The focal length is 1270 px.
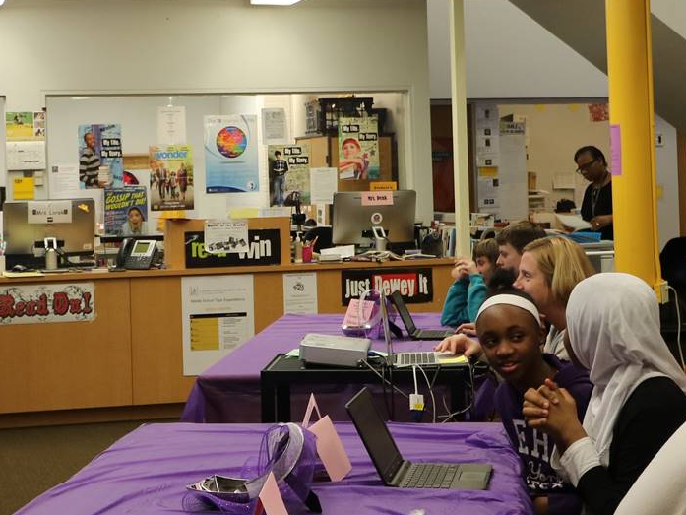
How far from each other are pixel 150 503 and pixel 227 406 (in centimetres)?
222

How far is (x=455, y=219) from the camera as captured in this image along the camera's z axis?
9.65 metres

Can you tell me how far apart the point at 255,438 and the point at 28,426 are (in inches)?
195

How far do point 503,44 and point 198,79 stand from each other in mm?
3842

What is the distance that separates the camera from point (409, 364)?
448 centimetres

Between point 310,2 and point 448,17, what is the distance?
8.23 feet

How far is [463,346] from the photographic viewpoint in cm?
462

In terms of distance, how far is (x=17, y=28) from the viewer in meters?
9.86

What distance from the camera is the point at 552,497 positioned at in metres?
3.25

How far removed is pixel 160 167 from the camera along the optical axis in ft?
35.8

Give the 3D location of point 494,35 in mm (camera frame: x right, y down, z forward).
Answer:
(1517, -2234, 12739)

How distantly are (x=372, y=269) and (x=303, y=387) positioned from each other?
362cm

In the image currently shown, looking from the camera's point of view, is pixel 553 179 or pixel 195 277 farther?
pixel 553 179

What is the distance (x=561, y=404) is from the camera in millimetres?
2938

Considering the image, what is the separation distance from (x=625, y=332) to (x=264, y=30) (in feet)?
25.7

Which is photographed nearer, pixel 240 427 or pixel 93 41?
pixel 240 427

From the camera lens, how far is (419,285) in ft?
27.4

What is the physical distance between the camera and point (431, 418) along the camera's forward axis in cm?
462

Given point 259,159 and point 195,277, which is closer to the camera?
point 195,277

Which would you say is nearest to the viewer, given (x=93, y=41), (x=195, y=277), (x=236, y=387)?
(x=236, y=387)

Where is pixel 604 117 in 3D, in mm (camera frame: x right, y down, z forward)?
(2672, -1445, 13126)

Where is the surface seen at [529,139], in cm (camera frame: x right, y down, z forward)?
(187, -121, 1291)

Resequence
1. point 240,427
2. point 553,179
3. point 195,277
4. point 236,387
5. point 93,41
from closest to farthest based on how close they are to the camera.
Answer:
point 240,427, point 236,387, point 195,277, point 93,41, point 553,179
